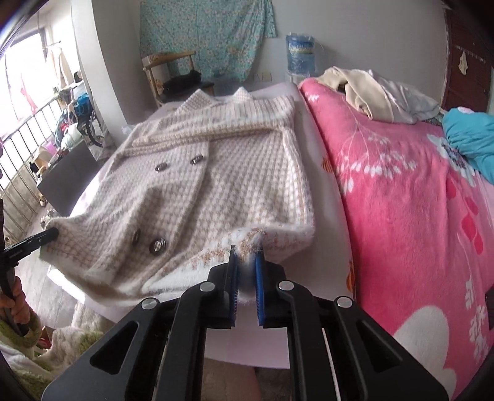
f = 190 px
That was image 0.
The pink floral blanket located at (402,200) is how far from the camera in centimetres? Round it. 20
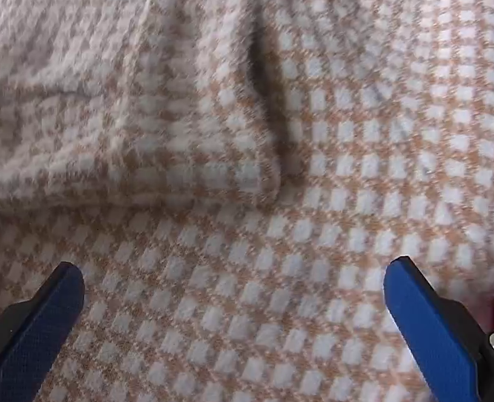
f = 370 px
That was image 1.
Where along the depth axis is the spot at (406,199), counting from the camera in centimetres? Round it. 14
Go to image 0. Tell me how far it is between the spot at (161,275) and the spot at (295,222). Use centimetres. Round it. 18
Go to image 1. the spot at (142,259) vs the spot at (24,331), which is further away spot at (142,259)
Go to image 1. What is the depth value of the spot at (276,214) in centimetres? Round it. 15
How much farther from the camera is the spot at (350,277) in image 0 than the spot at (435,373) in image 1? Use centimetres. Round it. 10
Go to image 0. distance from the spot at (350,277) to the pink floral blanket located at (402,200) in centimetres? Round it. 13
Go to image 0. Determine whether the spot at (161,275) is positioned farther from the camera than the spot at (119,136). nope
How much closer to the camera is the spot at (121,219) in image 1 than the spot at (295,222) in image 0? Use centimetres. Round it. 7
